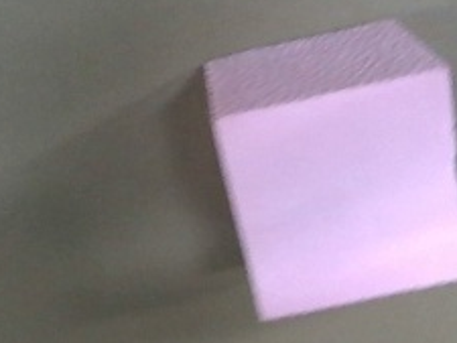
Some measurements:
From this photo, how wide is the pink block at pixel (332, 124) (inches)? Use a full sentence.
The pink block at pixel (332, 124) measures 2.4 in across.

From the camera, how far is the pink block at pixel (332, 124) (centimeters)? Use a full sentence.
Along the camera's viewing axis, the pink block at pixel (332, 124) is 20.0 cm out.

